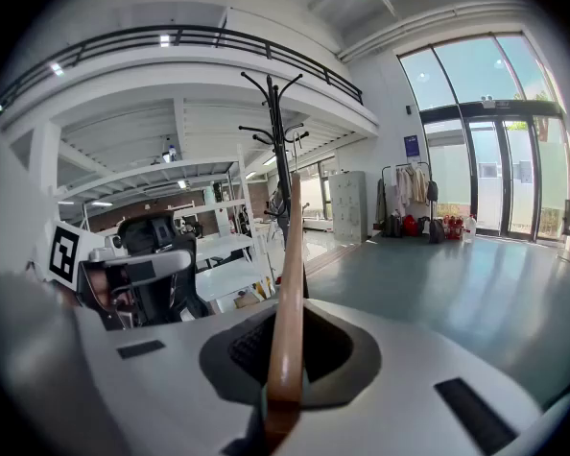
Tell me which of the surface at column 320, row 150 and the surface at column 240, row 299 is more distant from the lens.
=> The surface at column 320, row 150, I'd say.
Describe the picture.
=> A wide-angle view of a bright indoor space with a long wooden piece in the foreground, a black coat stand and white shelving behind it, and clothes hanging near tall glass doors.
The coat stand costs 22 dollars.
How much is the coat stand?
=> 22 dollars
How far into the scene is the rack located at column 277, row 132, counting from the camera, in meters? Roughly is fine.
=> That's 0.6 meters.
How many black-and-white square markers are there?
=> There is one black-and-white square marker.
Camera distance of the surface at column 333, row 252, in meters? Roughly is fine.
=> Roughly 2.9 meters from the viewpoint.
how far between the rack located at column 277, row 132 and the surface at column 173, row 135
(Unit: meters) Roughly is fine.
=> Approximately 2.8 meters.
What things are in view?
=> In view are a black coat stand, an office chair, white shelves, a clothes rail with garments, a grey cabinet, bags, glass doors and a balcony railing.
